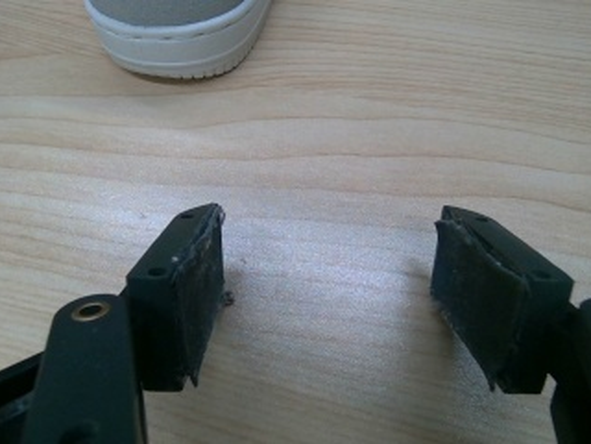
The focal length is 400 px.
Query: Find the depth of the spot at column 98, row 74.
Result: Approx. 14.6 cm.
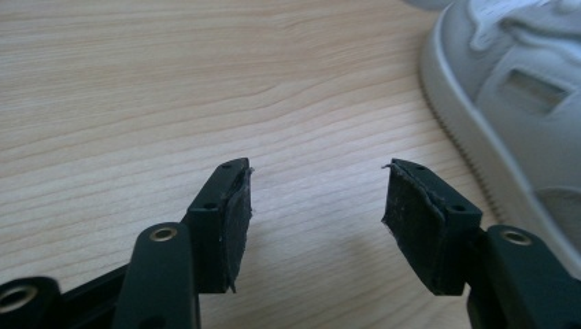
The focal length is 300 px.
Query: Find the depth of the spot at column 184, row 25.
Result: Approx. 18.3 cm.
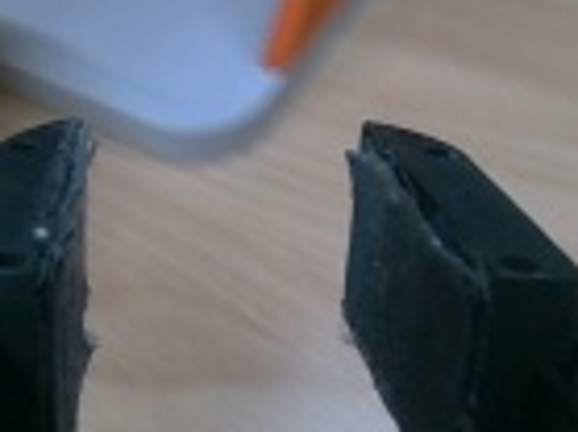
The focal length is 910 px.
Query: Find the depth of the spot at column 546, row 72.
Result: Approx. 25.0 cm.
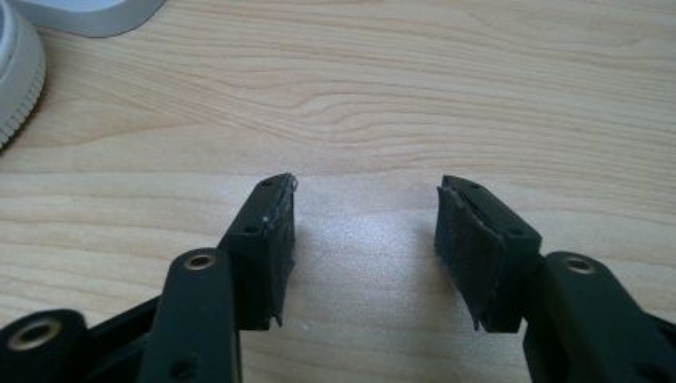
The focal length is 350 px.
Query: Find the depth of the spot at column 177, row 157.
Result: Approx. 12.5 cm.
